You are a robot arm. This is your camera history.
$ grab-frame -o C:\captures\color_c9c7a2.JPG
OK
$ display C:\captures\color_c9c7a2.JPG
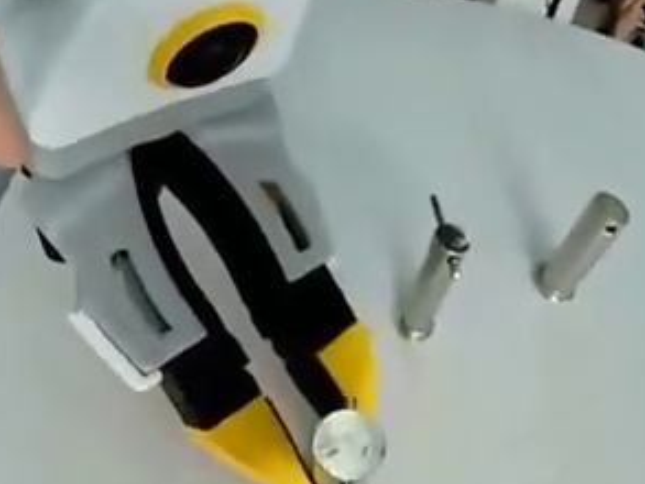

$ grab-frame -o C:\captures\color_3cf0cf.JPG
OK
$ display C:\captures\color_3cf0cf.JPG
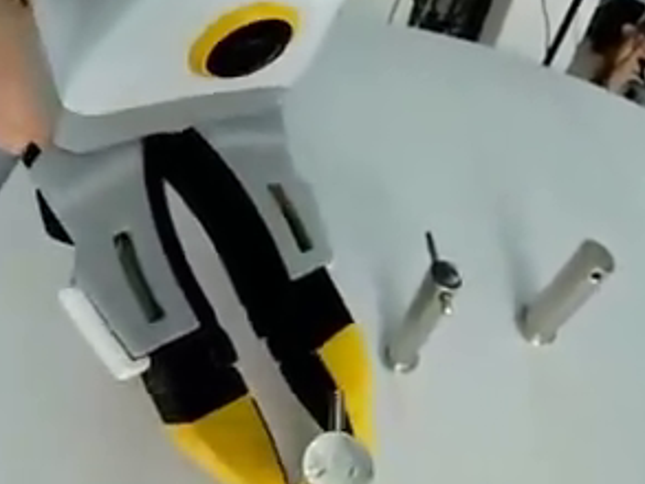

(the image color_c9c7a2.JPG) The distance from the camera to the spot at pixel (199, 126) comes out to 131 mm.
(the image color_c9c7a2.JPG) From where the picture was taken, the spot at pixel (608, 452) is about 173 mm away.
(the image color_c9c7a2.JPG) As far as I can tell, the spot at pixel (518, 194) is 273 mm from the camera.
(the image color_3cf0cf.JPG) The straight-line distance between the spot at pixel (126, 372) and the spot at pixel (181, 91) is 75 mm.
